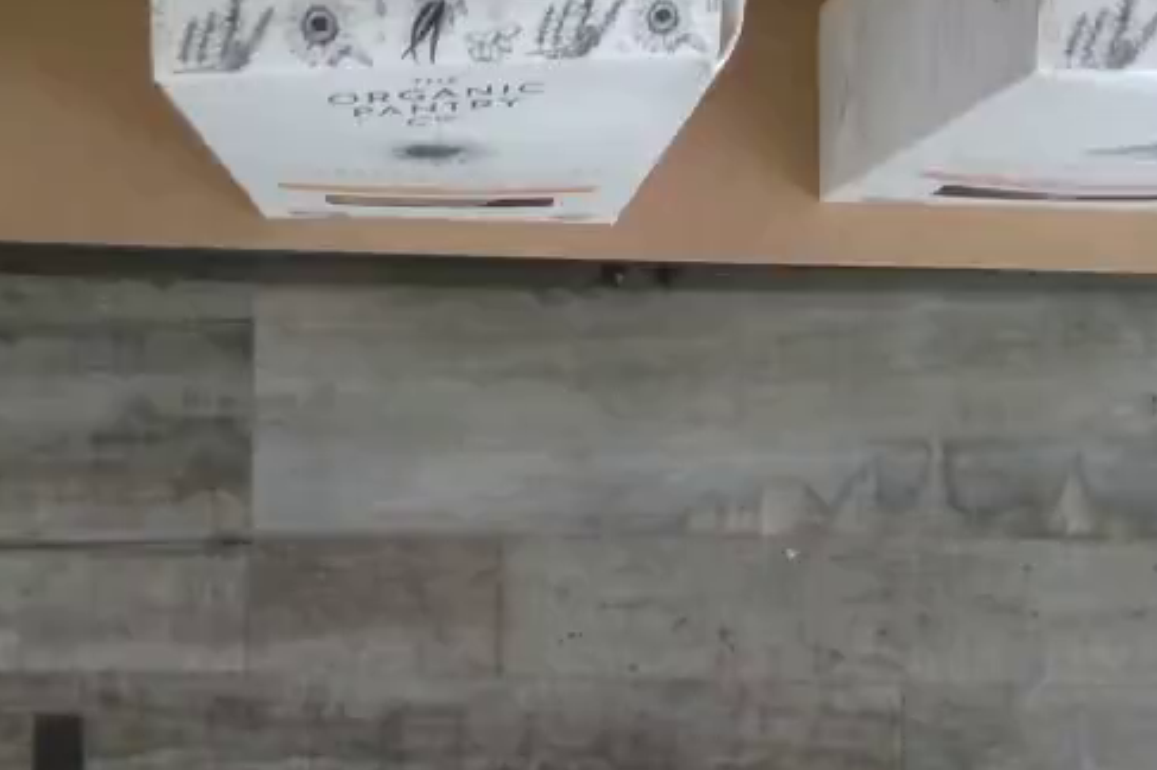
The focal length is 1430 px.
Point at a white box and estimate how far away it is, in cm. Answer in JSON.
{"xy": [419, 17], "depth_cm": 29.6}
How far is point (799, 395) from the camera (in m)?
0.548
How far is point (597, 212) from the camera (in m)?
0.458
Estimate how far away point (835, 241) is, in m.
0.480
